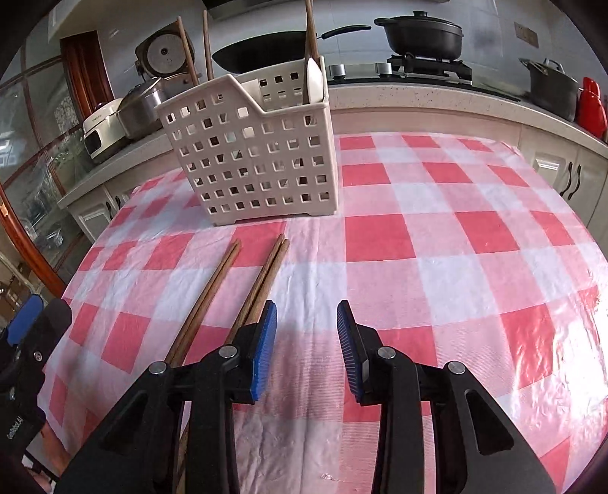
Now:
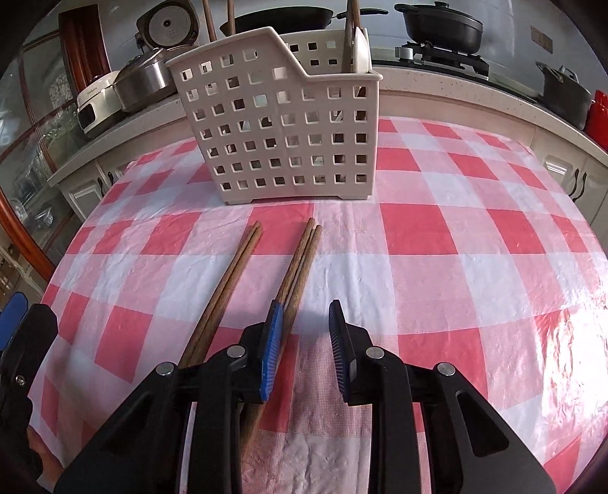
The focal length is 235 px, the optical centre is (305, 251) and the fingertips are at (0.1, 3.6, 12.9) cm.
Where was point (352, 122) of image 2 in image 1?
[307, 147]
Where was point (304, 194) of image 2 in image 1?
[277, 213]
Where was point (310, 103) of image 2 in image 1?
[270, 135]
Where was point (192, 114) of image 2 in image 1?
[178, 150]
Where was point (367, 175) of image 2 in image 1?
[329, 192]
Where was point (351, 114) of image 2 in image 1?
[305, 141]
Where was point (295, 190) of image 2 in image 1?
[269, 210]
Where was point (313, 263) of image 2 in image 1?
[279, 272]
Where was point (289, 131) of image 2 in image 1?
[256, 160]
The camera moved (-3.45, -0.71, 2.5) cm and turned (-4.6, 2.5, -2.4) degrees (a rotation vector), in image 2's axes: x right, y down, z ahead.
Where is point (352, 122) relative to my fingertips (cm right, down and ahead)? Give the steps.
Match in image 1: (307, 147)
Lens distortion: too large to triangulate
Depth by eye ≈ 14.2 cm
Right of the camera ≈ 3.2 cm
Down from the camera ≈ -8.9 cm
From the fingertips = (right, down, depth) − fingertips = (3.2, -8.9, 14.2) − (0.1, 3.6, 12.9) = (3.1, -12.5, 1.3) cm
Between the fingers? no
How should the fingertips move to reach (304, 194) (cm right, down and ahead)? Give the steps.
Match in image 1: (277, 213)
Lens distortion: small
Corrected for the turn = (277, 213) rotated by (4.6, -2.5, 2.4) degrees = (268, 192)
Shift in x = 268 − 304 = -36 px
Pixels from centre = 268 − 305 = -37 px
Depth = (focal length × move right − pixels from centre × move ahead) ÷ shift = (235 × (-3.45) − (-37) × 2.5) ÷ (-36) = (-810.75 − (-92.5)) ÷ (-36) = -718.25 ÷ (-36) = 20.0 cm
Right of the camera = (x − centre x) × depth ÷ focal length = (304 − 305) × 20.0 ÷ 235 = -0.1 cm
Down from the camera = (y − centre y) × depth ÷ focal length = (194 − 251) × 20.0 ÷ 235 = -4.9 cm
From the fingertips = (right, down, depth) − fingertips = (-0.1, -4.9, 20.0) − (0.1, 3.6, 12.9) = (-0.2, -8.5, 7.1) cm
Between the fingers? no
